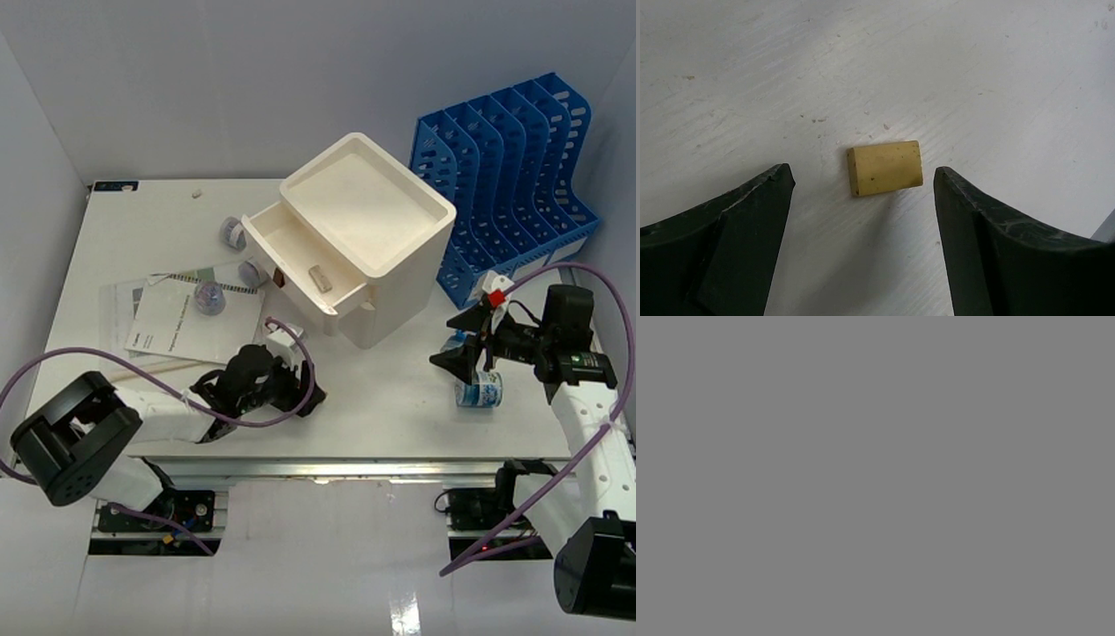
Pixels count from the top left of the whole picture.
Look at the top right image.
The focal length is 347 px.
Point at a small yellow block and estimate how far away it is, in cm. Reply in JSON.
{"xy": [884, 168], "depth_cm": 15.6}
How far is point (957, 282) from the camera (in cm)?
11.0
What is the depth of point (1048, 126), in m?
0.21
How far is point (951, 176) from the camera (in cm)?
12.6
